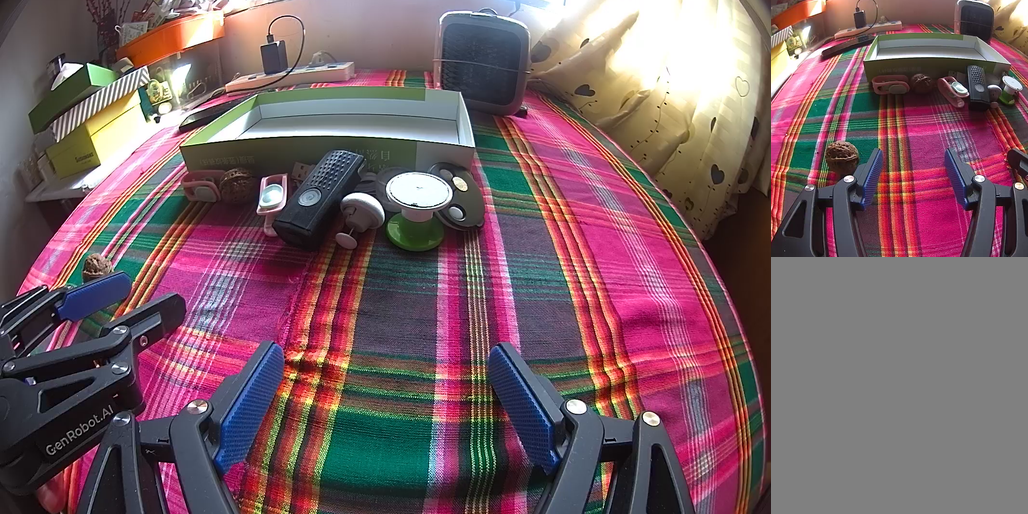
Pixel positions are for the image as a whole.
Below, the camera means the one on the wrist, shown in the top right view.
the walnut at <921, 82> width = 1.1 inches
